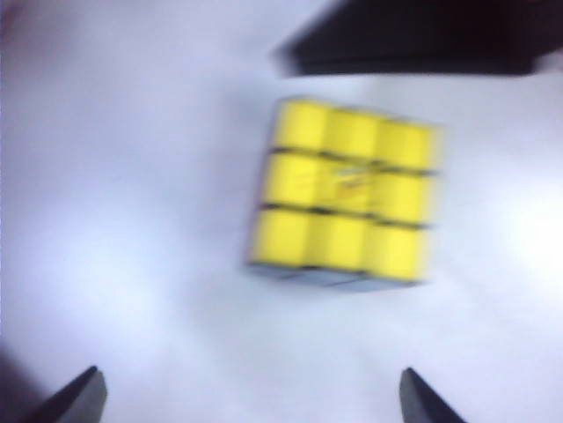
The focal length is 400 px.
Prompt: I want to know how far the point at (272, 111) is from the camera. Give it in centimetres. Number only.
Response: 19.1

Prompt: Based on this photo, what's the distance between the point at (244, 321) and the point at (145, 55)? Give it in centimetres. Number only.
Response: 12.7

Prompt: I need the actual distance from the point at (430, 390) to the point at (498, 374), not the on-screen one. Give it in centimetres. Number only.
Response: 13.0

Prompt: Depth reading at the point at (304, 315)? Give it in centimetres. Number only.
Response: 17.6

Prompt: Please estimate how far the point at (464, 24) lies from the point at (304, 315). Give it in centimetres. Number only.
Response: 12.4

